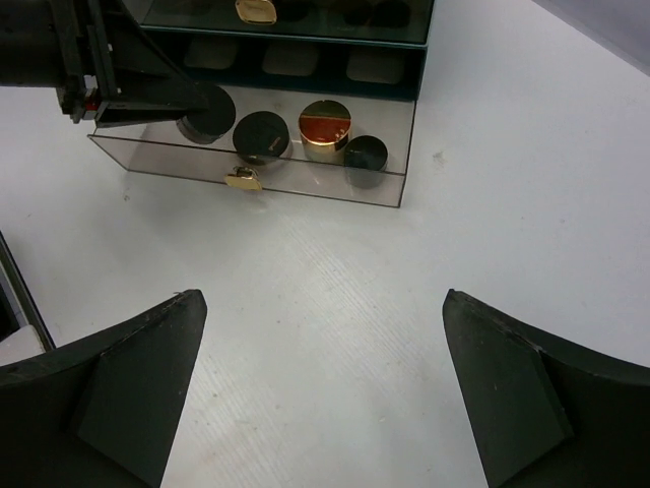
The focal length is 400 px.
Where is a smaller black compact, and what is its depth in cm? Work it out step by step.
Location: (260, 136)
Edges: (234, 147), (287, 129)
Size in pixels = sqrt((287 - 234)**2 + (147 - 129)**2) = 56 px
True size ~ 6.1 cm
Depth = focal length * true size / size in pixels = 400 * 6.1 / 56 = 43.6 cm
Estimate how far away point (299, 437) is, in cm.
35.0
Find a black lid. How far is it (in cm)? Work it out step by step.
Location: (206, 126)
Edges: (195, 143), (221, 89)
Size in pixels = sqrt((221 - 195)**2 + (143 - 89)**2) = 60 px
True size ~ 5.2 cm
Depth = focal length * true size / size in pixels = 400 * 5.2 / 60 = 34.7 cm
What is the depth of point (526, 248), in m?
0.394
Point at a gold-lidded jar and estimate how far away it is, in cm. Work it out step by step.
Location: (326, 121)
Edges: (301, 132), (350, 132)
Size in pixels = 350 - 301 = 49 px
True size ~ 5.1 cm
Depth = focal length * true size / size in pixels = 400 * 5.1 / 49 = 41.6 cm
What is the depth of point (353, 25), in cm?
39.5
